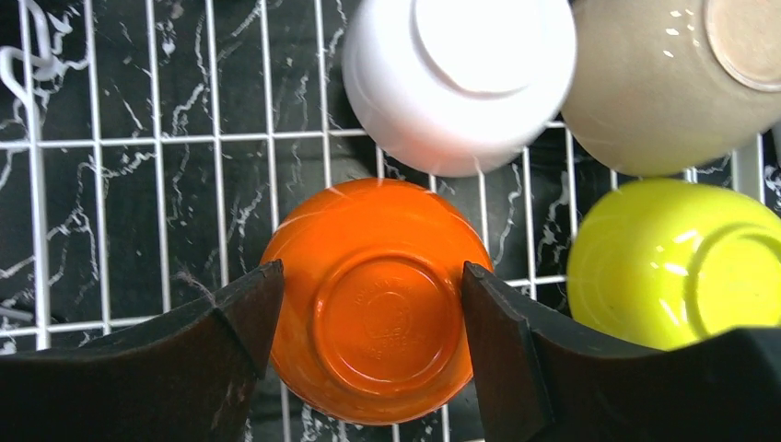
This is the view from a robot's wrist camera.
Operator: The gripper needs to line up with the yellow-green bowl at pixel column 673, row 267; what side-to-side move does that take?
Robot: right 0.13 m
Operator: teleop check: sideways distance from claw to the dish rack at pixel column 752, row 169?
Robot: right 0.21 m
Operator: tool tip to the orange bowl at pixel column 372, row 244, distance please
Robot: 0.01 m
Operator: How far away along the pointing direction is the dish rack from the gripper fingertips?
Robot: 0.08 m
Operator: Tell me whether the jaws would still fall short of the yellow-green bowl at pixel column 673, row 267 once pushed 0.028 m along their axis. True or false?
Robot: false
